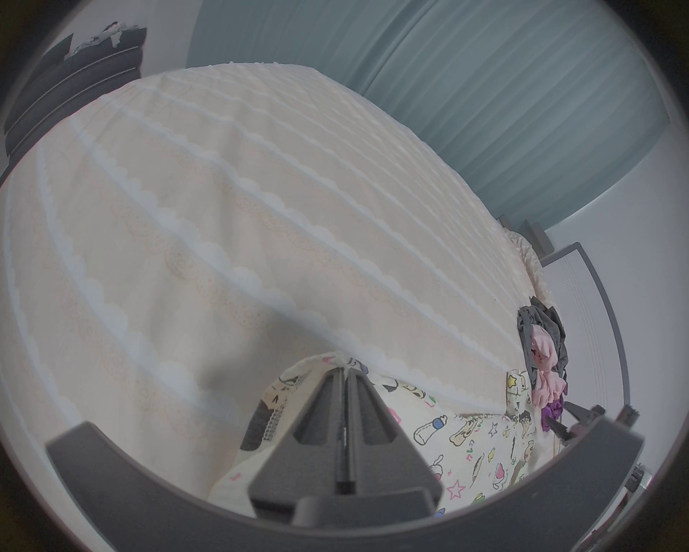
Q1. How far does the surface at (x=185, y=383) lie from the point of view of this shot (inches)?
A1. That's 3.0 in.

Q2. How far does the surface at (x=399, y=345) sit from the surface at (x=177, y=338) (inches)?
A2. About 6.8 in apart.

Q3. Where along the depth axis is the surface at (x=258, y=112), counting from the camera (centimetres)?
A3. Approximately 21.8 cm.

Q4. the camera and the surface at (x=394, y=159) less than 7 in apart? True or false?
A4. False

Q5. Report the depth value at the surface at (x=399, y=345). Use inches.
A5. Estimated at 6.4 in.

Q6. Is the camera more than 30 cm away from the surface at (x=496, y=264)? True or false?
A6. True

